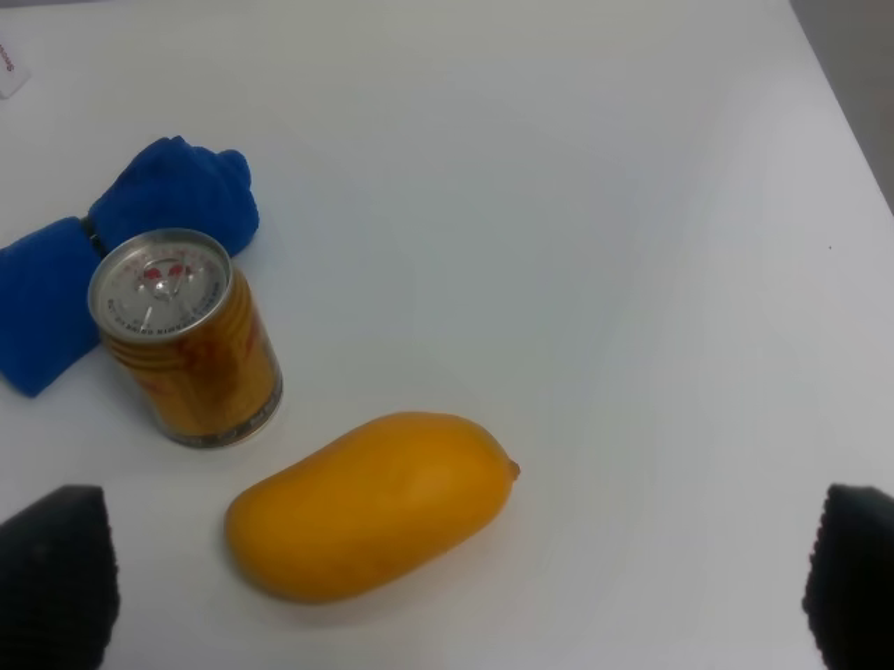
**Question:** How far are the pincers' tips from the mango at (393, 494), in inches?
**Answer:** 9.1in

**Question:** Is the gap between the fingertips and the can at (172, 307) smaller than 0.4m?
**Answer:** yes

